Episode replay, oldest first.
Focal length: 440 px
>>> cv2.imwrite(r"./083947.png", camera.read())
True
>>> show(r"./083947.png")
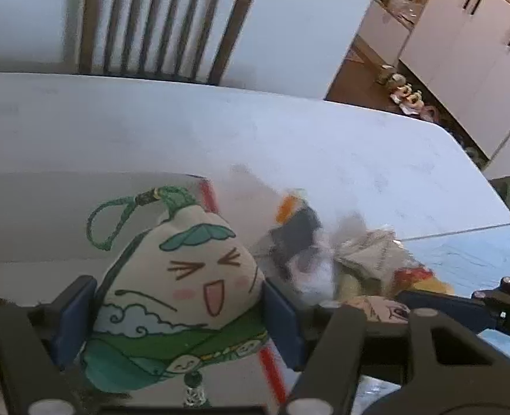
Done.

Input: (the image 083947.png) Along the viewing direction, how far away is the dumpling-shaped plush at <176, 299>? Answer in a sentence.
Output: As far as I can tell, the dumpling-shaped plush at <176, 299> is 0.122 m from the camera.
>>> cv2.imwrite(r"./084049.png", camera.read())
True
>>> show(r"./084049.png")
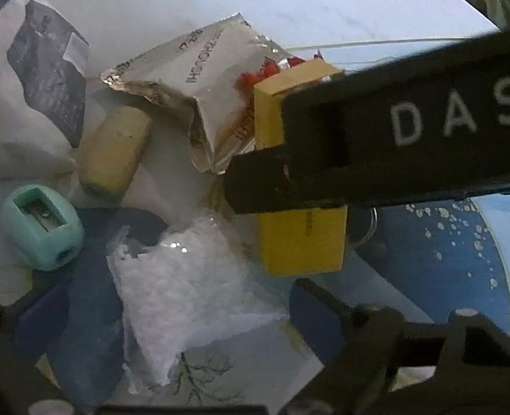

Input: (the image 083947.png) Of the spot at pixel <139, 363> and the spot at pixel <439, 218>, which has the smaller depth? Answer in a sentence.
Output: From the camera's viewpoint, the closer of the spot at pixel <139, 363> and the spot at pixel <439, 218> is the spot at pixel <139, 363>.
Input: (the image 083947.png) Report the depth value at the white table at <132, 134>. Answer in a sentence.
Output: Looking through the camera, the white table at <132, 134> is about 0.510 m away.
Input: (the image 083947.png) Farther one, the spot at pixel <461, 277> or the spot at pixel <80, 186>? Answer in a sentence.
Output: Of the spot at pixel <461, 277> and the spot at pixel <80, 186>, the one sitting further away is the spot at pixel <461, 277>.
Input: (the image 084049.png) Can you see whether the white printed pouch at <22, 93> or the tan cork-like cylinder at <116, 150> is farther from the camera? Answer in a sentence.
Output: Between the white printed pouch at <22, 93> and the tan cork-like cylinder at <116, 150>, the greater distance from the camera belongs to the tan cork-like cylinder.
